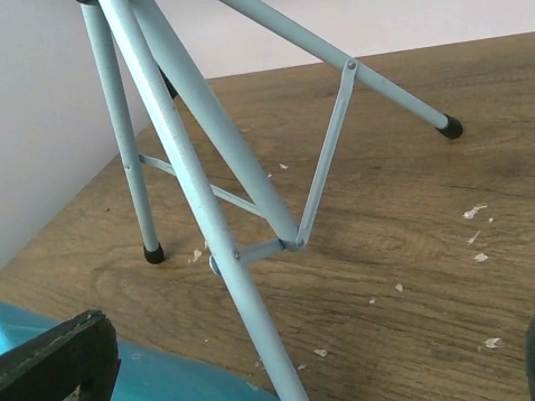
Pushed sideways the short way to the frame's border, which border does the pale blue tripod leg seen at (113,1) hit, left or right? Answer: left
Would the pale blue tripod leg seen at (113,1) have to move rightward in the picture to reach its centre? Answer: yes
